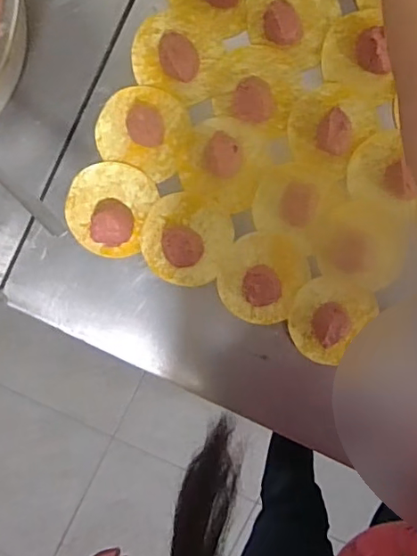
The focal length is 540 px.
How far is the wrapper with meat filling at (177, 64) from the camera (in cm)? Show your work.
Edges: (133, 40), (213, 73)
Actual span: about 7.5 cm
Span in the image = sqrt((213 - 133)^2 + (73 - 40)^2) = 87 px
Distance from the camera = focal length * actual span / span in the image = 540 * 7.5 / 87 = 46.6 cm
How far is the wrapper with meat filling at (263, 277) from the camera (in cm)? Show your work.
Edges: (216, 278), (311, 277)
Actual span: about 8.6 cm
Span in the image = sqrt((311 - 216)^2 + (278 - 277)^2) = 95 px
Distance from the camera = focal length * actual span / span in the image = 540 * 8.6 / 95 = 48.9 cm
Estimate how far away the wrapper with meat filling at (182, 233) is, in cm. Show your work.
Edges: (147, 216), (226, 255)
Actual span: about 7.9 cm
Span in the image = sqrt((226 - 147)^2 + (255 - 216)^2) = 88 px
Distance from the camera = focal length * actual span / span in the image = 540 * 7.9 / 88 = 48.5 cm
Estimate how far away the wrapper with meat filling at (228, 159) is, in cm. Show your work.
Edges: (238, 121), (207, 203)
Actual span: about 7.9 cm
Span in the image = sqrt((238 - 207)^2 + (203 - 121)^2) = 88 px
Distance from the camera = focal length * actual span / span in the image = 540 * 7.9 / 88 = 48.5 cm
